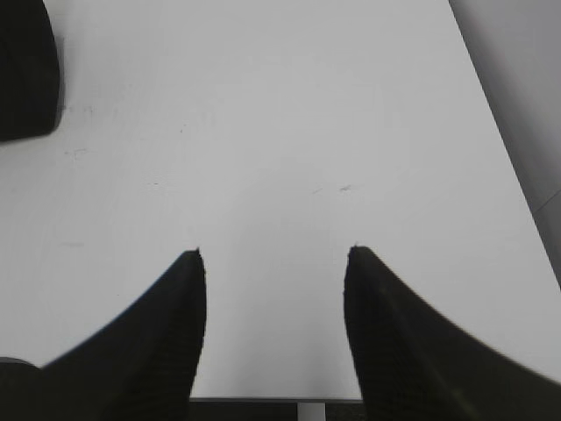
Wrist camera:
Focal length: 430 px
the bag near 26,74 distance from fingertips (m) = 0.362
